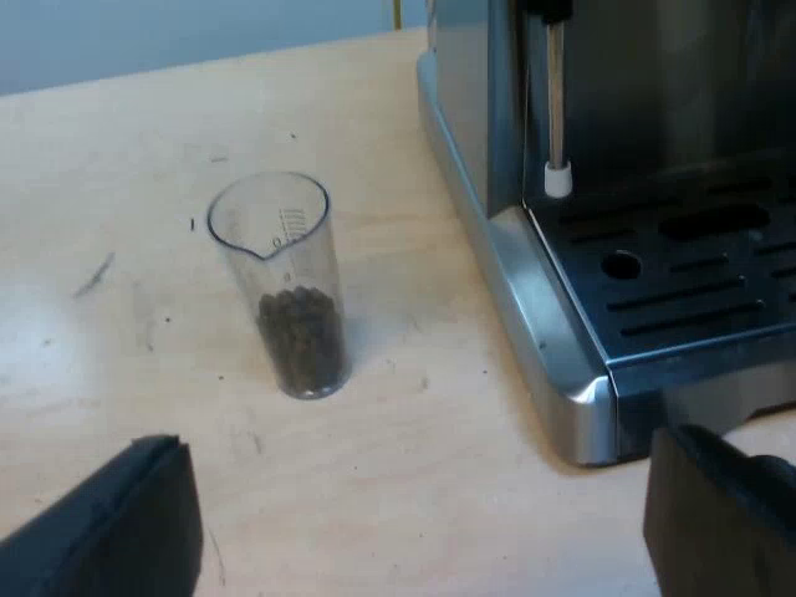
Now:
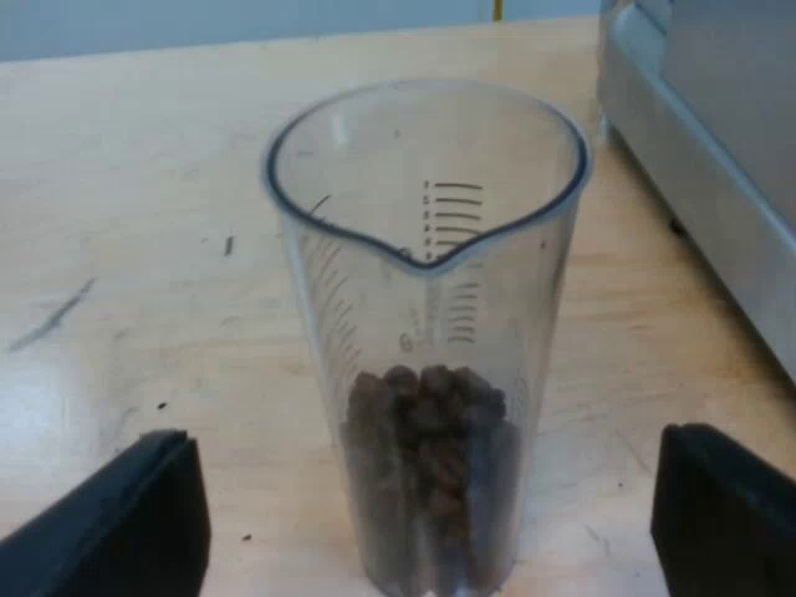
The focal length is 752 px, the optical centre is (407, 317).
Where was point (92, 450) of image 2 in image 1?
[134, 346]
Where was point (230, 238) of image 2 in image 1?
[192, 219]
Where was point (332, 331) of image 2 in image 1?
[243, 279]
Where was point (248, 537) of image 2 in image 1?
[222, 377]
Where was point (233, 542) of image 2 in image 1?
[215, 381]
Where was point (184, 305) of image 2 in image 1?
[170, 263]
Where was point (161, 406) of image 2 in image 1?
[167, 320]
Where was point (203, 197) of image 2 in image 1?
[171, 191]
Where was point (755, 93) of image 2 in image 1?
[462, 132]
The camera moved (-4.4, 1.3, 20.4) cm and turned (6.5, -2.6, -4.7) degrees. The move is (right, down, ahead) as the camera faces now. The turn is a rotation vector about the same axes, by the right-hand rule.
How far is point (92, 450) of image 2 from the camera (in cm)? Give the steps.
Match in image 1: (134, 346)
Lens distortion: small
Without the rotation = (134, 346) rotated by (-6.5, 2.6, 4.7) degrees = (165, 410)
Shift in x = 165 - 92 = 73 px
Pixels from centre = 165 - 407 = -242 px
Depth = (focal length * move right - pixels from centre * move ahead) / shift = (752 * (-4.4) - (-242) * 20.4) / 73 = (-3308.8 - (-4936.8)) / 73 = 1628 / 73 = 22.3 cm
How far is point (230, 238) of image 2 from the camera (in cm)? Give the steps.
Match in image 1: (192, 219)
Lens distortion: small
Without the rotation = (192, 219) rotated by (-6.5, 2.6, 4.7) degrees = (235, 290)
Shift in y = 290 - 238 = 52 px
Pixels from centre = 290 - 317 = -27 px
Depth = (focal length * move down - pixels from centre * move ahead) / shift = (752 * 1.3 - (-27) * 20.4) / 52 = (977.6 - (-550.8)) / 52 = 1528.4 / 52 = 29.4 cm
